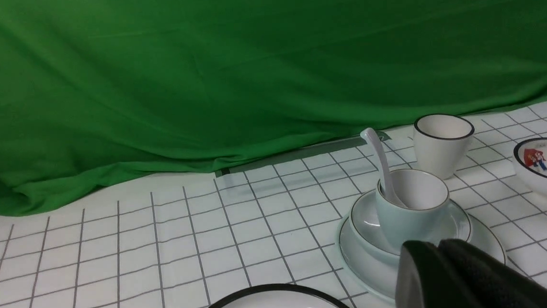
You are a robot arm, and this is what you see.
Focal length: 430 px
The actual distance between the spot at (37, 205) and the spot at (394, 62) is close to 59cm.
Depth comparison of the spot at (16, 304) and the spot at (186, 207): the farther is the spot at (186, 207).
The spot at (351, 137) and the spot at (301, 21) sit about 21cm from each other.
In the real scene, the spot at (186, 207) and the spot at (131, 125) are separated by 16cm, point to point.
